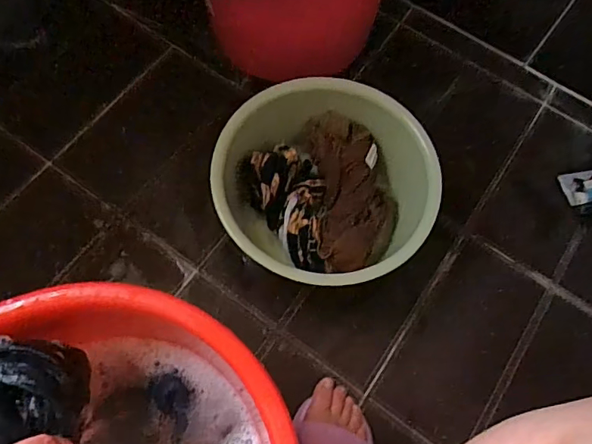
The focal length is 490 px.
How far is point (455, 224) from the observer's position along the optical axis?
793mm

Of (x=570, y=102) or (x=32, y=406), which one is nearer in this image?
(x=32, y=406)

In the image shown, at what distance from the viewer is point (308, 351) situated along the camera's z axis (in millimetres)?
698

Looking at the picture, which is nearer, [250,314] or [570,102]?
[250,314]

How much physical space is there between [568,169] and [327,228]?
0.471 m

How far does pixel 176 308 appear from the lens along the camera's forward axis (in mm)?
422

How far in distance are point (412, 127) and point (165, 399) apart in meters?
0.484

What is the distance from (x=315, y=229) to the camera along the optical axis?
2.300ft

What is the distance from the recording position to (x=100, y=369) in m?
0.507

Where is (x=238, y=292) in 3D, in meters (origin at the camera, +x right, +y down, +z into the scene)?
(-0.085, 0.106, 0.734)

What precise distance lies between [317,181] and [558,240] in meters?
0.408

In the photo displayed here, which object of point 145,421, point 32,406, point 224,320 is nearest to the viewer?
point 32,406

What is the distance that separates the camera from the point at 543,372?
72.9cm

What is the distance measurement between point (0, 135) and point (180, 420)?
2.089 feet

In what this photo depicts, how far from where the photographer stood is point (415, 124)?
0.713 metres

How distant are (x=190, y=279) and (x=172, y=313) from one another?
0.313 m

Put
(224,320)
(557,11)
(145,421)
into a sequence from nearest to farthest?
(145,421) < (224,320) < (557,11)

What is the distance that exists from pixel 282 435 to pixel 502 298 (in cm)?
50.8

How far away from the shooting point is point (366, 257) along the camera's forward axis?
0.664 m

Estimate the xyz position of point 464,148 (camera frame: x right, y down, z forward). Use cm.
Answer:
(29.5, -12.8, 85.9)

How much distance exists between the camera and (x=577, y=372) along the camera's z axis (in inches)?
27.22

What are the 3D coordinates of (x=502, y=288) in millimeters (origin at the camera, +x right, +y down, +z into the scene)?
(323, 104, 769)

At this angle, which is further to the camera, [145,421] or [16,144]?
[16,144]
